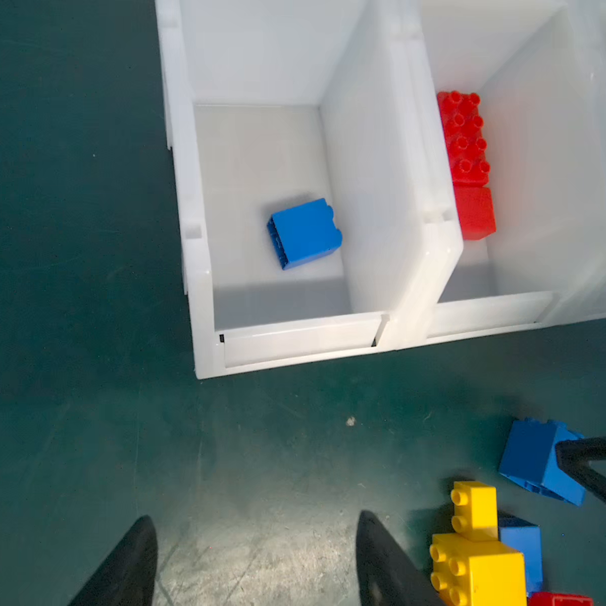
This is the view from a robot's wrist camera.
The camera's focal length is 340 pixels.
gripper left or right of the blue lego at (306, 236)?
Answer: left
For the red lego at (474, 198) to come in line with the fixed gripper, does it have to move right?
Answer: No
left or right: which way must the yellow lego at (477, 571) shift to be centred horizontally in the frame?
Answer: left
